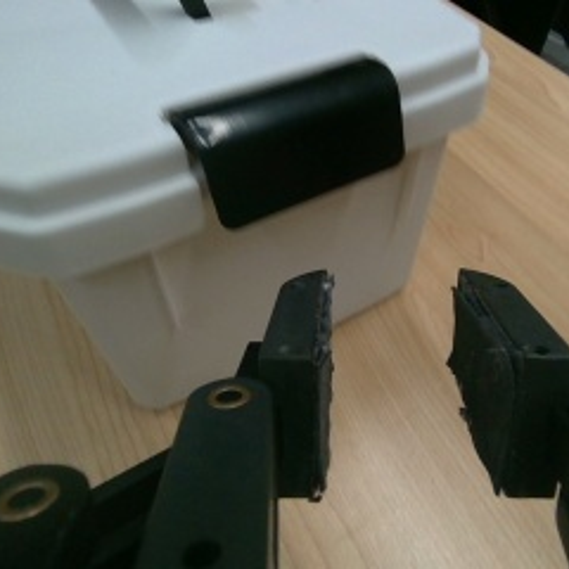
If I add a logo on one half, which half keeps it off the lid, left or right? Right.
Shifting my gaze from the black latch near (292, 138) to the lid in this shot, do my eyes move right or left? Left.
